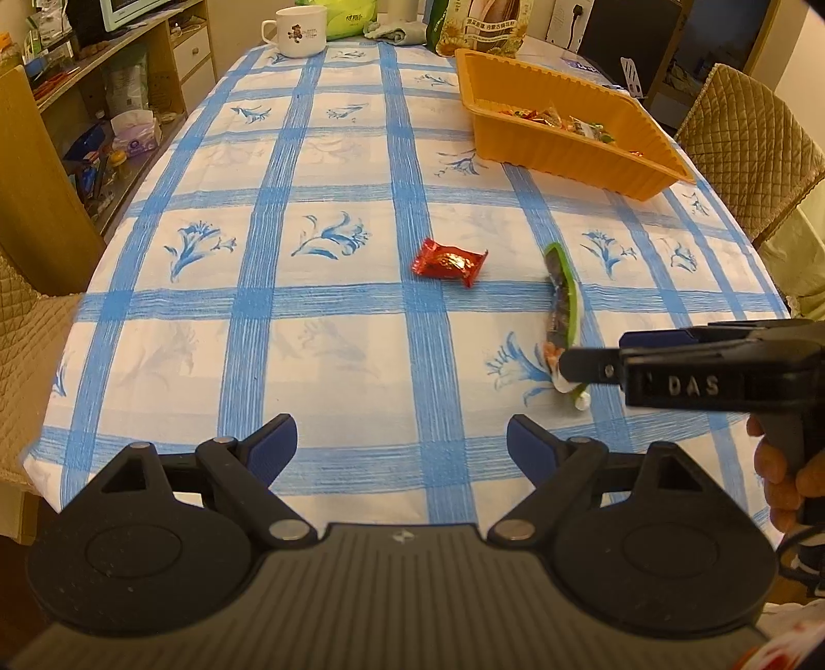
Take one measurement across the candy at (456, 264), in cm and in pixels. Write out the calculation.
Actual span ≈ 4.6 cm
Opposite edges: (417, 255), (480, 270)
Apparent span = √((480 - 417)² + (270 - 255)²) = 65 px
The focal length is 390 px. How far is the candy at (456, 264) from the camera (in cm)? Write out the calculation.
Distance = focal length · actual span / apparent span = 390 · 4.6 / 65 = 27.6 cm
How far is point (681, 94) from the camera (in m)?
2.18
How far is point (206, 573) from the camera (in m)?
0.04
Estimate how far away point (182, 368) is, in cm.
21.9
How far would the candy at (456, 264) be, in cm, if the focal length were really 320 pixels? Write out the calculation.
Distance = focal length · actual span / apparent span = 320 · 4.6 / 65 = 22.6 cm
